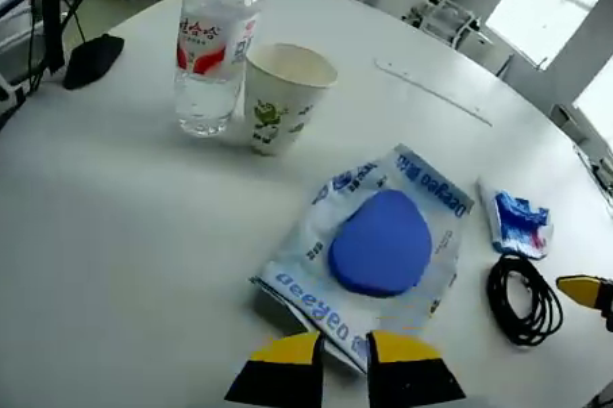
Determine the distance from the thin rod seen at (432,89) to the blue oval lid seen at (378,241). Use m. A straight line from the thin rod seen at (432,89) to the blue oval lid seen at (378,241) would be 0.410 m long.
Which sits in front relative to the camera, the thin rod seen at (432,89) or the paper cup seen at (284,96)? Of the thin rod seen at (432,89) and the paper cup seen at (284,96), the camera is closer to the paper cup.
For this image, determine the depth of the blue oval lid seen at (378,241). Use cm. The blue oval lid seen at (378,241) lies at roughly 22.0 cm from the camera.
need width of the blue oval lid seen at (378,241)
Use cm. From the image, the width of the blue oval lid seen at (378,241) is estimated at 7.4 cm.
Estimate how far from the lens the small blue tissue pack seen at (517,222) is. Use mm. The small blue tissue pack seen at (517,222) sits 327 mm from the camera.
